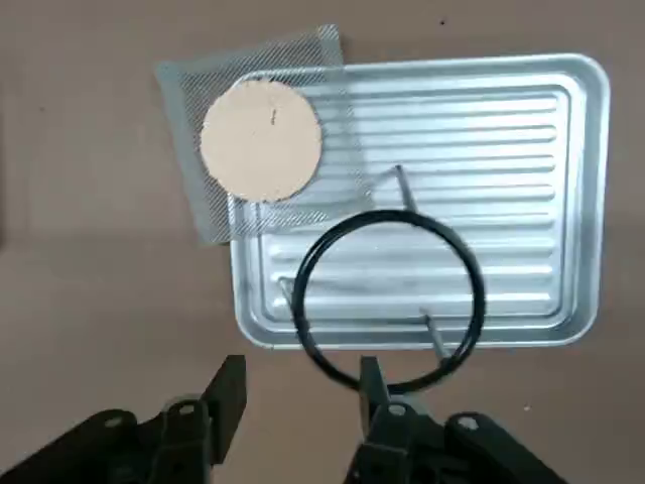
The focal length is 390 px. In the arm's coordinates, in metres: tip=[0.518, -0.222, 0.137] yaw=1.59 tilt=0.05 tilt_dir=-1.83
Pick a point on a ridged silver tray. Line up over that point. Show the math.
Ridged silver tray: at (563, 202)
Spot straight below the gripper: (325, 294)
Offset right in the picture ≈ 0.168 m
Offset up in the picture ≈ 0.068 m
Picture right, in the arm's axes = (cos(yaw), sin(yaw)) = (cos(1.59), sin(1.59)) = (-0.019, 1.000)
Picture up, in the arm's axes = (-sin(yaw), cos(yaw)) = (-1.000, -0.019)
Move = offset right · picture right + offset up · picture up = 0.168 · (-0.019, 1.000) + 0.068 · (-1.000, -0.019) = (-0.071, 0.167) m
New position = tip + move = (0.518, -0.222) + (-0.071, 0.167) = (0.447, -0.055) m
Distance to move = √((-0.071)² + 0.167²) = 0.181 m
Lined up before moving (within 0.02 m)? 0.181 ≥ 0.02, so no
